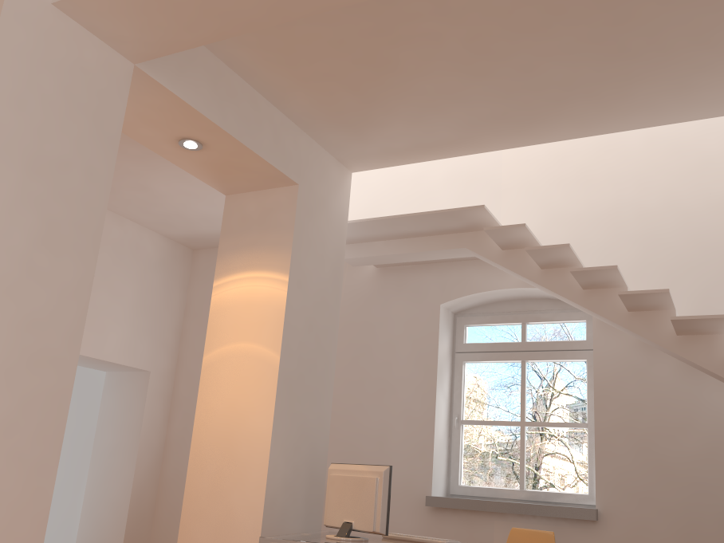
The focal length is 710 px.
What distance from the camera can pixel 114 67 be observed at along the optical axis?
3.46 meters

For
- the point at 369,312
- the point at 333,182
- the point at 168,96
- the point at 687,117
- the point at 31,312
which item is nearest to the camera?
the point at 31,312

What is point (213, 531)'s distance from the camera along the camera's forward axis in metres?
4.37

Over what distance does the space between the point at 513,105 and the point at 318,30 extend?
134cm

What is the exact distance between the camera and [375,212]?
683 centimetres

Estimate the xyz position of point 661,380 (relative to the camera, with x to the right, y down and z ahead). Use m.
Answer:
(2.22, 0.81, 5.20)

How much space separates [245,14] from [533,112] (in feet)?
6.90

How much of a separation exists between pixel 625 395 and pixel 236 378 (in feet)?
9.49

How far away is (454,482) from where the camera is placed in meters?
6.04

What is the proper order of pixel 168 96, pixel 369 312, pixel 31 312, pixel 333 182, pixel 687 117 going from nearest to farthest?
pixel 31 312, pixel 168 96, pixel 687 117, pixel 333 182, pixel 369 312

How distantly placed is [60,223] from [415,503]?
3.85 meters

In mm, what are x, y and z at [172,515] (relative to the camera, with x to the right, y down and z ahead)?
(-1847, 2381, 6906)

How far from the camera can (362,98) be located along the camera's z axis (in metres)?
4.48

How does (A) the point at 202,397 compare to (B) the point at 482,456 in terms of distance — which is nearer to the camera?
(A) the point at 202,397

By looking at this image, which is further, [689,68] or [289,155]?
[289,155]

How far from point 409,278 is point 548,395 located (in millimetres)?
2361

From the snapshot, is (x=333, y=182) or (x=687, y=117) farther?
(x=333, y=182)

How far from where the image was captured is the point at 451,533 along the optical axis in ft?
18.3

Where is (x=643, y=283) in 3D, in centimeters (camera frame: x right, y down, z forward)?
(219, 9, 546)

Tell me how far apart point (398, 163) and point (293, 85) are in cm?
122

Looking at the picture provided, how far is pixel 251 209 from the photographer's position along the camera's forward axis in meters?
5.00

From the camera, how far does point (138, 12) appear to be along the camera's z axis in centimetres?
317

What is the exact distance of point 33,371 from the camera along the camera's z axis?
116 inches
